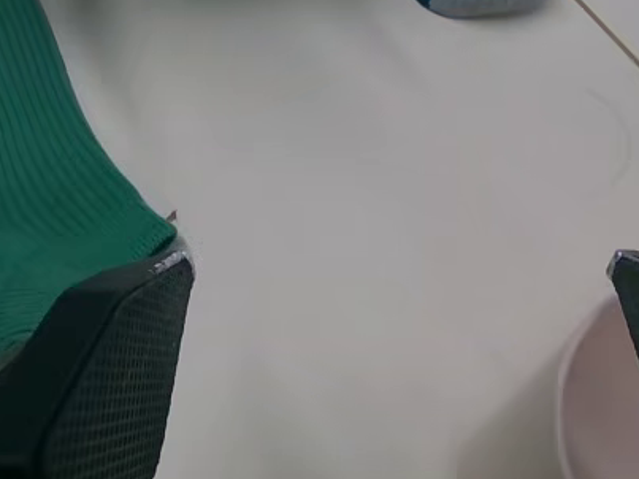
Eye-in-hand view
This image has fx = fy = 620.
- Distance of pixel (34, 378) from the lens? Reply in plain English.
- Somewhere near 66 millimeters.
- Pixel (489, 64) is how far from the camera? Reply in plain English.
- Pixel (489, 64) sits about 275 millimeters away.
- Length of the straight line joining pixel (151, 119) and pixel (620, 68)? Reply in plain English.
- Around 214 millimeters, point to point.
- Is pixel (151, 119) set back farther from the camera than pixel (620, 68)? Write 1 for yes and 0 for no.
- 0
- What is the true 3D distance from pixel (292, 81) to pixel (34, 378)? Reply in plain English.
- Looks like 208 millimeters.
- What's the z-distance of pixel (179, 140) from the camera? Reply in plain English.
- Around 239 millimeters.
